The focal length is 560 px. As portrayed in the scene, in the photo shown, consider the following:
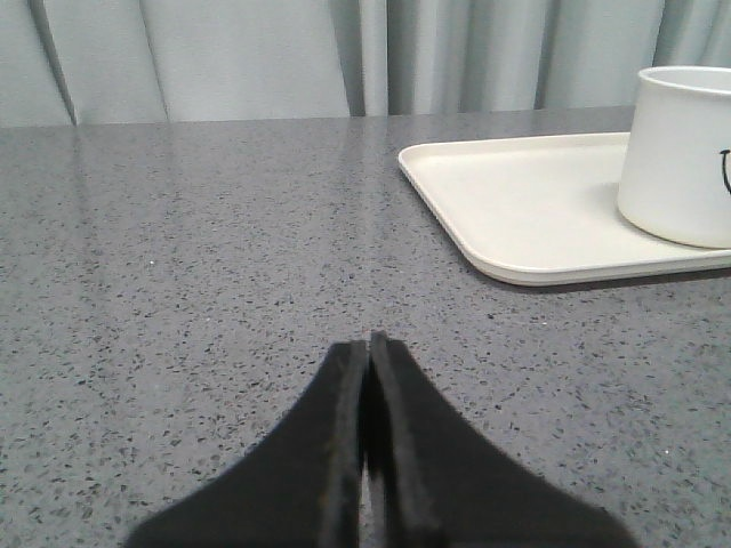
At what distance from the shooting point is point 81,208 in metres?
0.377

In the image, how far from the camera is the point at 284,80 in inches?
22.84

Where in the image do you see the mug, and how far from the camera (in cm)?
(684, 154), 29.8 cm

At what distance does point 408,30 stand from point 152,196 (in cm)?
34.8

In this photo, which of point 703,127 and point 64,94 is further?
point 64,94

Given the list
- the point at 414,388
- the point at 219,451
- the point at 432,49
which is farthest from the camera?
the point at 432,49

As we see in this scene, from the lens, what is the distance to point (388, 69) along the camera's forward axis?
616mm

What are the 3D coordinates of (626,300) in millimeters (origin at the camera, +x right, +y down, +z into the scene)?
(126, 25, 274)

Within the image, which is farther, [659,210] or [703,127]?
[659,210]

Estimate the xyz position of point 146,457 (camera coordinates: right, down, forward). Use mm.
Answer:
(-73, 69, 188)

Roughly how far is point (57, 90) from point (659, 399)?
0.568 meters

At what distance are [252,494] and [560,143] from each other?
46.8 cm

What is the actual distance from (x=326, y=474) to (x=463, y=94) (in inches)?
24.75

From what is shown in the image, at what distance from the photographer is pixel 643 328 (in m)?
0.254

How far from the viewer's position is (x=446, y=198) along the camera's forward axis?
391 millimetres

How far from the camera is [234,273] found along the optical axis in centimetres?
29.8

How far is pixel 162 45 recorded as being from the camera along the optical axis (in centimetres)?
54.5

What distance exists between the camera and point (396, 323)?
0.257 m
